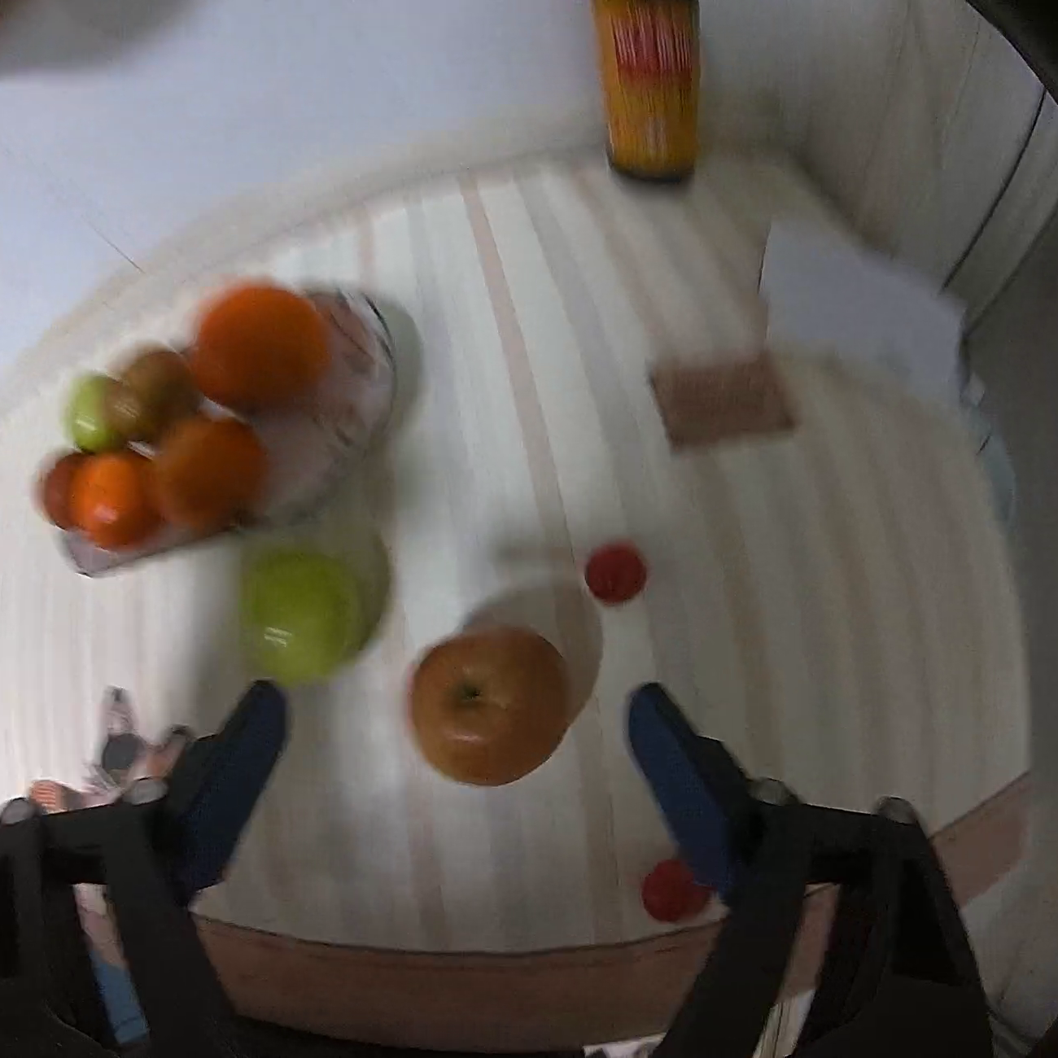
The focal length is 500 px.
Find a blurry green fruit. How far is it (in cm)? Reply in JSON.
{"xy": [304, 615], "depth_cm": 19.8}
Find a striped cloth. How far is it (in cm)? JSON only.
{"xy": [745, 570], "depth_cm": 20.3}
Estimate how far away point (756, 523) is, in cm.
20.6
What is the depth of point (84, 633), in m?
0.288
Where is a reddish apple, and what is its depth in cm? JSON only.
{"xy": [488, 704], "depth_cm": 16.3}
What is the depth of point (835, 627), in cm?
18.6
